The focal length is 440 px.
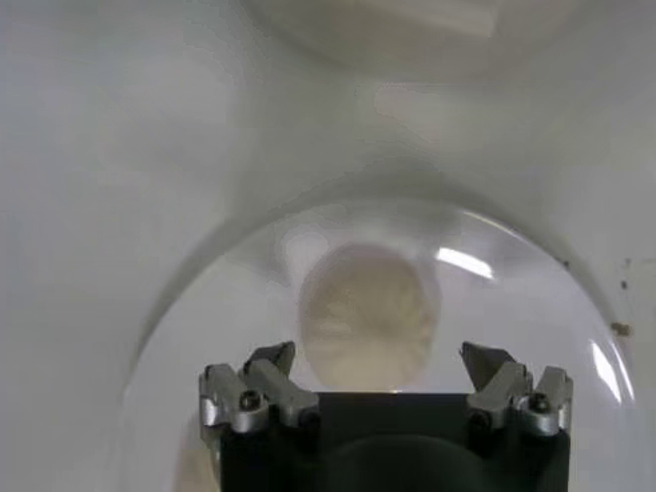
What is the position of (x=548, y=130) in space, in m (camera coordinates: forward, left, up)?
(0.291, -0.153, 0.080)

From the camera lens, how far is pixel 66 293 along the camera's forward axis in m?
0.28

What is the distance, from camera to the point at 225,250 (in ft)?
0.93

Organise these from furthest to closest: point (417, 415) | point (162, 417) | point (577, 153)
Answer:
point (577, 153) → point (162, 417) → point (417, 415)

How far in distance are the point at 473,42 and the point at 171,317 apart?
0.878ft

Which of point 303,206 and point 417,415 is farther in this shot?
point 303,206

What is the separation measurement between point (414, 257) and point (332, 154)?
87mm

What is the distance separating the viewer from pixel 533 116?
0.959 feet

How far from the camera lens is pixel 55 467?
0.27 metres

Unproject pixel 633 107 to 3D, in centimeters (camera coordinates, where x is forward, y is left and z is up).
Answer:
(29.3, -21.7, 9.8)

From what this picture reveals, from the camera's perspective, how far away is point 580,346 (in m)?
0.27

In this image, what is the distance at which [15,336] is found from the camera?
0.919 ft

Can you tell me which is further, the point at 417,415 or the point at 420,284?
the point at 420,284

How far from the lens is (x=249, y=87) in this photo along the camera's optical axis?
0.29 metres

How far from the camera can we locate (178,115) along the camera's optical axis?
292 mm

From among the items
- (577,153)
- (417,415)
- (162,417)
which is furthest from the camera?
(577,153)

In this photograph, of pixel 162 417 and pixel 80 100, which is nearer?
pixel 162 417

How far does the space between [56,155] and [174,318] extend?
13.3 centimetres

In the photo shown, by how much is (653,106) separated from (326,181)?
0.784 ft

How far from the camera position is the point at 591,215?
28.7 cm

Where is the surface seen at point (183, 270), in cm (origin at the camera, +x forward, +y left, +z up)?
(28.3, 9.1, -1.6)

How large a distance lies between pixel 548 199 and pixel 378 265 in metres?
0.13

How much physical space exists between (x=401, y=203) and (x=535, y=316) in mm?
113
